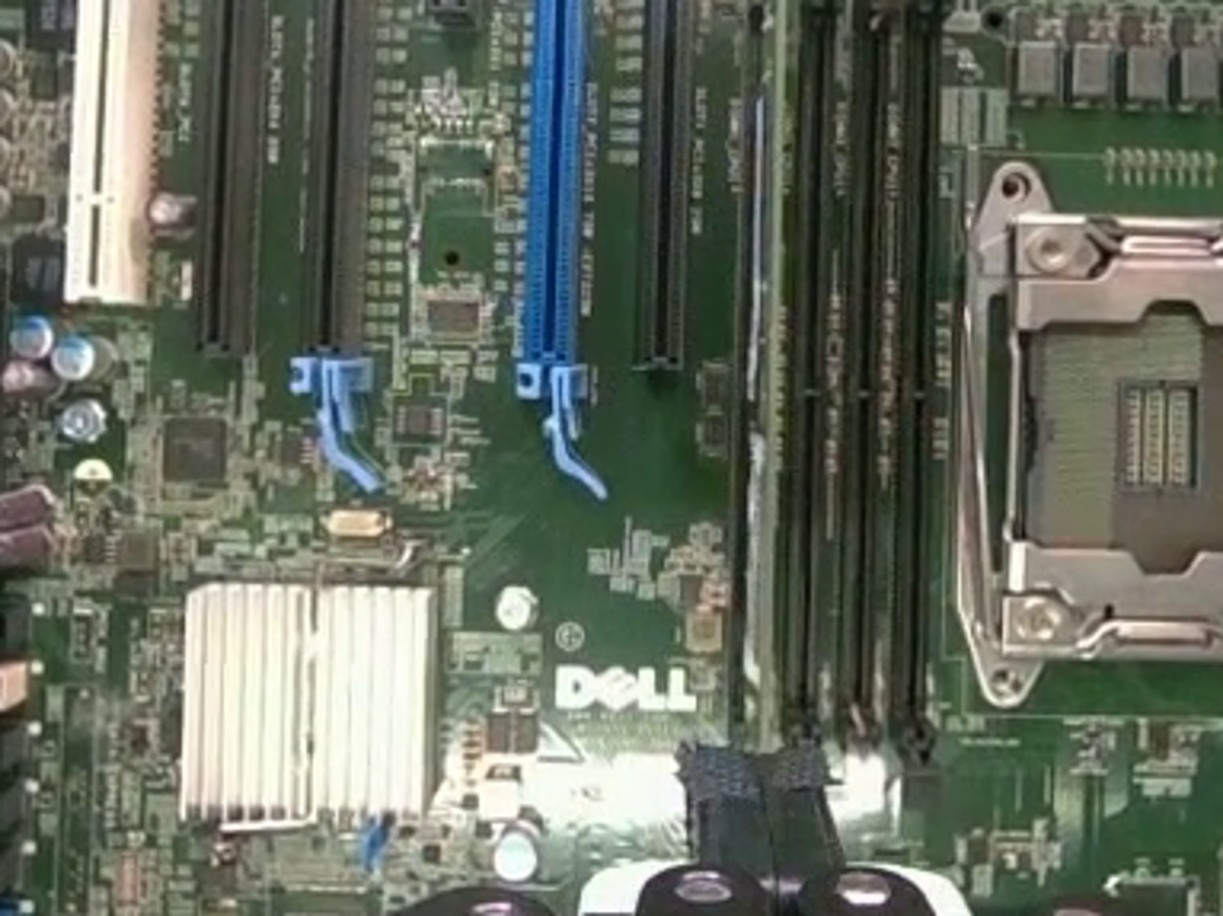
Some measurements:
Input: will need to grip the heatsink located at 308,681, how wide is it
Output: To grasp the heatsink located at 308,681, the gripper must open about 4.5 centimetres.
